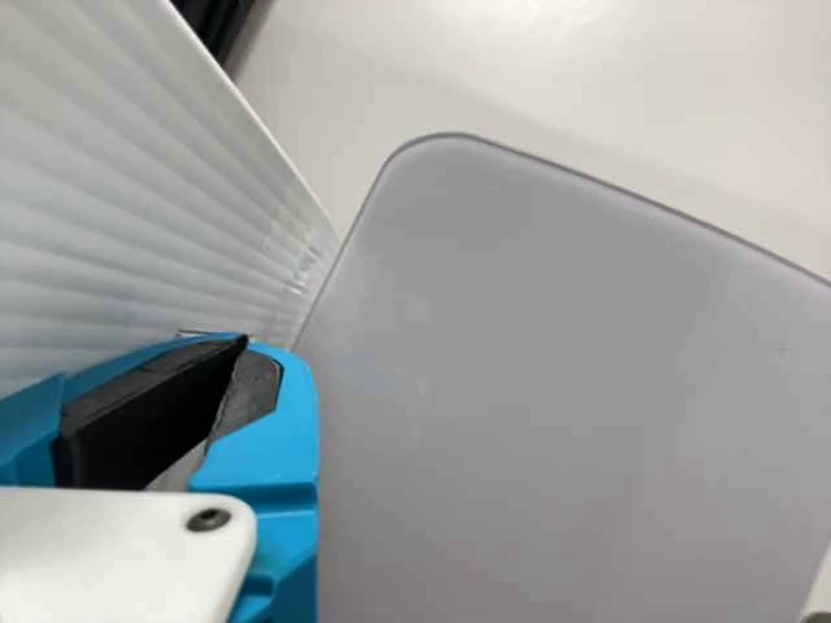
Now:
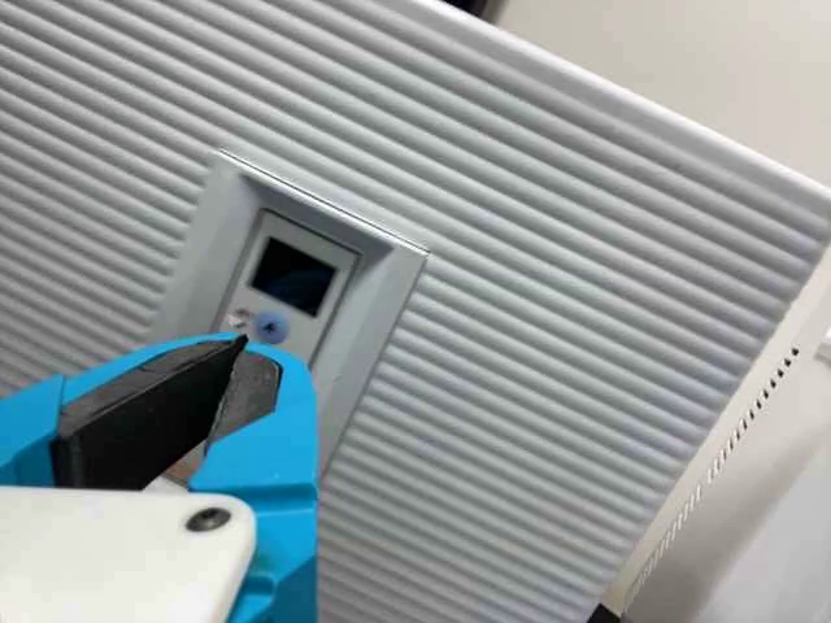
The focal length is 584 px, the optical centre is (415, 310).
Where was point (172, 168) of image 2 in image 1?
out of view
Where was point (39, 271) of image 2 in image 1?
out of view
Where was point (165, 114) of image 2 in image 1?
out of view
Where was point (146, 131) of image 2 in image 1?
out of view
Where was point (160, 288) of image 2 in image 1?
out of view
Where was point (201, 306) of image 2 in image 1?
out of view
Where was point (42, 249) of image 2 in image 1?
out of view
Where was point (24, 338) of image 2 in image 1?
out of view
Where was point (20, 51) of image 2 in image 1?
out of view
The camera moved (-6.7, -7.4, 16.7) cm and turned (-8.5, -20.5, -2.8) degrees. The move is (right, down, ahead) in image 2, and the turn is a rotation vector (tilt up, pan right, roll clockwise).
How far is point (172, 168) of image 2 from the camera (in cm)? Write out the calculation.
In image 1: out of view, so can't triangulate
Depth ≈ 23.0 cm
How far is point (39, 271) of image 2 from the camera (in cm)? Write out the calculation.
In image 1: out of view, so can't triangulate
Depth ≈ 24.6 cm
